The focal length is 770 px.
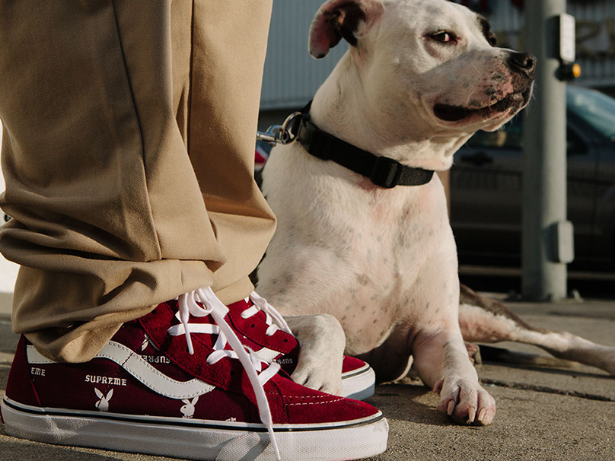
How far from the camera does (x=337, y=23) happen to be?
2.54 metres

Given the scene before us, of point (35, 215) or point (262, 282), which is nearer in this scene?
point (35, 215)

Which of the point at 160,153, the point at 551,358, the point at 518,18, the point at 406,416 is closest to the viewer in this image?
the point at 160,153

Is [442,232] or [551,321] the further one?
[551,321]

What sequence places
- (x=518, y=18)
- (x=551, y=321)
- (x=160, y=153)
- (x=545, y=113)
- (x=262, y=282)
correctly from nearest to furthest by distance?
(x=160, y=153) < (x=262, y=282) < (x=551, y=321) < (x=545, y=113) < (x=518, y=18)

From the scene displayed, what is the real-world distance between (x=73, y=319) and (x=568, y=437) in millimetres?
1017

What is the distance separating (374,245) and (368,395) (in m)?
0.51

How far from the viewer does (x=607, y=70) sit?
14823mm

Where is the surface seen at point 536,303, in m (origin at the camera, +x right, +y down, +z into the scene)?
(1.55, 0.49, 5.22)

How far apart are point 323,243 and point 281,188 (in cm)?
24

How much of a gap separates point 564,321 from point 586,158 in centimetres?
210

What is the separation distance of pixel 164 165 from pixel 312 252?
929 millimetres

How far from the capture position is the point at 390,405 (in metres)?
1.90

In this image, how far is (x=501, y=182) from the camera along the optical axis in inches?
238

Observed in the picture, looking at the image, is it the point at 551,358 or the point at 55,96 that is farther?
the point at 551,358

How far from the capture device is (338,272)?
2.14 metres

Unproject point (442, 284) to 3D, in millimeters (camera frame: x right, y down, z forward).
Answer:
(396, 160, 2263)

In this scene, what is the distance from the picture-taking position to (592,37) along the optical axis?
1487 cm

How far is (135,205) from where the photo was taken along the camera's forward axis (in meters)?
1.25

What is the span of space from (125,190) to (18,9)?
0.34 metres

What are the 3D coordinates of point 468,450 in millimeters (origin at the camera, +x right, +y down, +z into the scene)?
(301, 413, 1445)

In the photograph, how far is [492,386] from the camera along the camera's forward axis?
2.24m

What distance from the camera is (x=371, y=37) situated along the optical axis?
8.08ft
